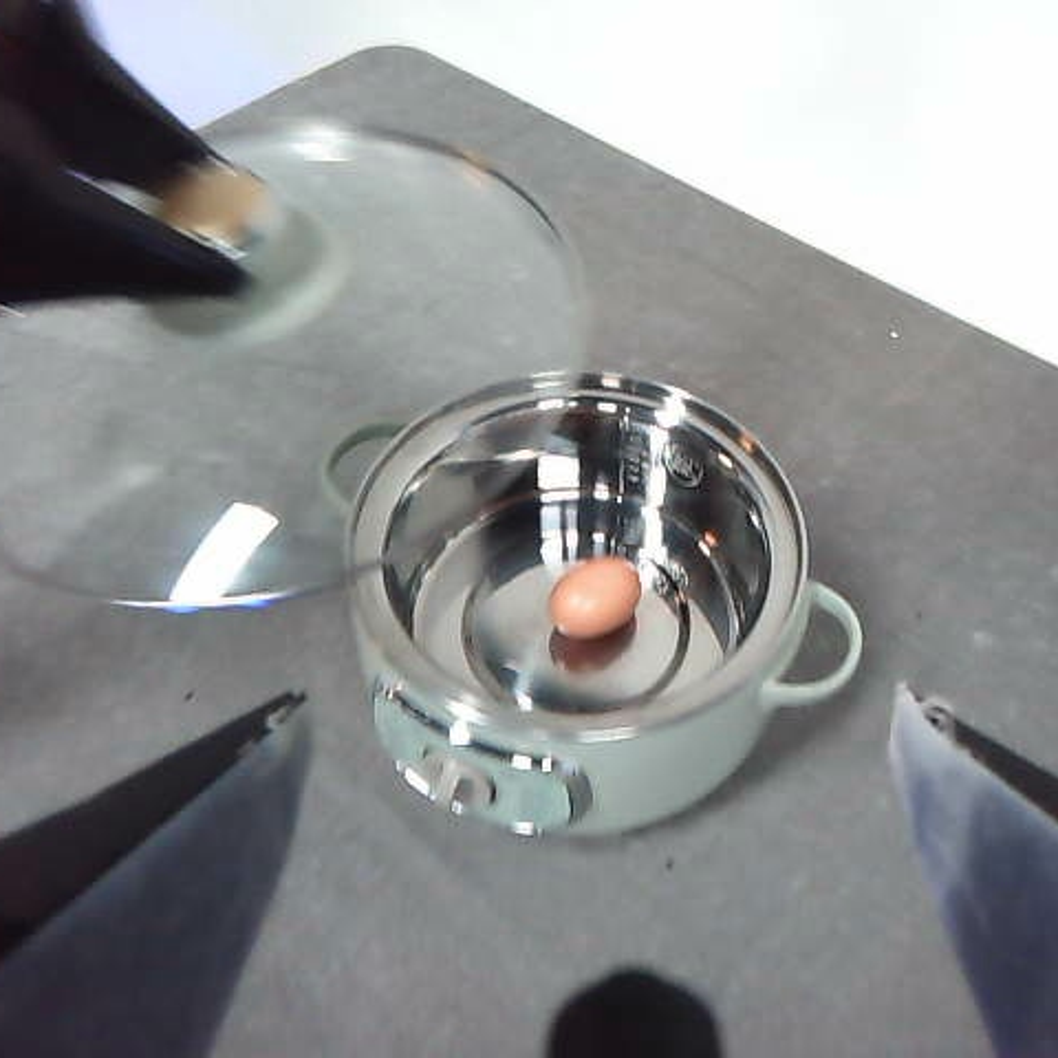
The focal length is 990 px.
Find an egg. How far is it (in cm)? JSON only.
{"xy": [596, 596], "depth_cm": 54.7}
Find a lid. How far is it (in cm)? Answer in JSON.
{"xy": [135, 450], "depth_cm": 69.9}
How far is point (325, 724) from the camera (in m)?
0.583
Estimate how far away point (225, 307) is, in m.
0.326
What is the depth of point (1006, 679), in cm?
62.5
